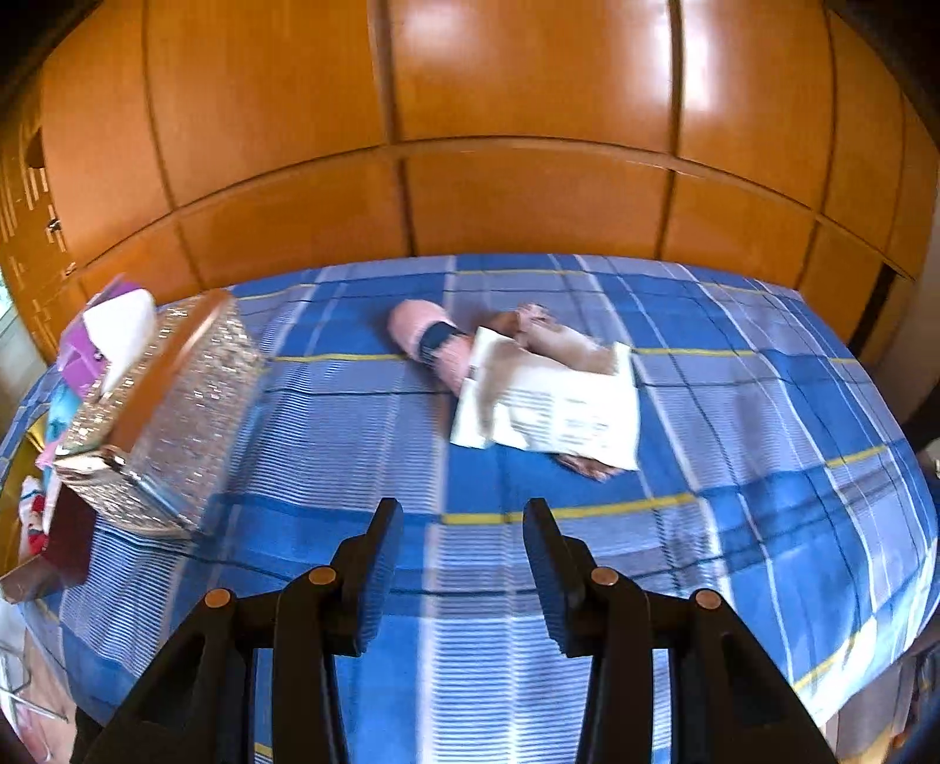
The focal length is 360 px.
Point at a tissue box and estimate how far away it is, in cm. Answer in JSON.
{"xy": [194, 399], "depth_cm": 17.8}
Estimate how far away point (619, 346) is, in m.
0.23
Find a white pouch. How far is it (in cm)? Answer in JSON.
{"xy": [520, 399], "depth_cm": 22.5}
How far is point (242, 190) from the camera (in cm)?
38.1
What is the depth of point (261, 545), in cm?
18.6
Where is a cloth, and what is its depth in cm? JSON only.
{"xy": [758, 505], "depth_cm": 18.8}
